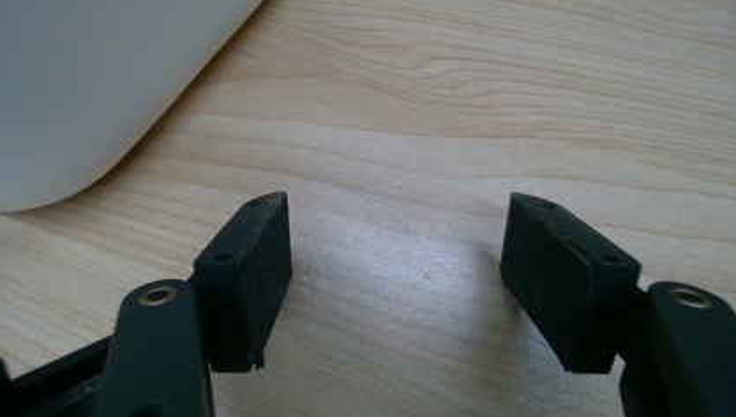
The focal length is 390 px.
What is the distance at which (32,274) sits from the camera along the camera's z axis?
105 mm

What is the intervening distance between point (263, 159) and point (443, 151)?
0.06 meters

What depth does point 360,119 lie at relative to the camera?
0.436 feet

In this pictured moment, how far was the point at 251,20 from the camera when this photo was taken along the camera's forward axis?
15.8cm

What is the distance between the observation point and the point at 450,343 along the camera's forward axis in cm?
9.7

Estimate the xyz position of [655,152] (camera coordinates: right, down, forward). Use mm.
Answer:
(96, -18, 127)

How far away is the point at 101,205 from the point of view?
11.6cm

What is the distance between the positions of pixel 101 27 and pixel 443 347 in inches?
4.48

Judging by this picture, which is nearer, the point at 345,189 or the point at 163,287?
the point at 163,287

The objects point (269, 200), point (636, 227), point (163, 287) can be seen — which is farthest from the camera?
point (636, 227)

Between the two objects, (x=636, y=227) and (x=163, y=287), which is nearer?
(x=163, y=287)

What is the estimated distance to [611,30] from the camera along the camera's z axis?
0.517 feet

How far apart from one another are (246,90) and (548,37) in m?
0.12

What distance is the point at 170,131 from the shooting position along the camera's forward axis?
13.0 centimetres

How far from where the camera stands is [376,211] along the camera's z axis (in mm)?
115

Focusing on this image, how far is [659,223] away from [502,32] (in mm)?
93

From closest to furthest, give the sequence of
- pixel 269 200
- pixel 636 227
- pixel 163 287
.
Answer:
pixel 163 287 → pixel 269 200 → pixel 636 227

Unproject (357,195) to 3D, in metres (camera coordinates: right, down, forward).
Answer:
(-0.003, -0.004, 0.118)

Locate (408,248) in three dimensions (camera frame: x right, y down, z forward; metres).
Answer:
(0.012, 0.011, 0.110)

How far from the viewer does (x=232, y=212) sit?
0.376 feet

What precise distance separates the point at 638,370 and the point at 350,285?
6.5 cm

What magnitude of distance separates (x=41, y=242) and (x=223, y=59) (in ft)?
0.28

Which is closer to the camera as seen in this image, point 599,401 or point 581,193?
point 599,401
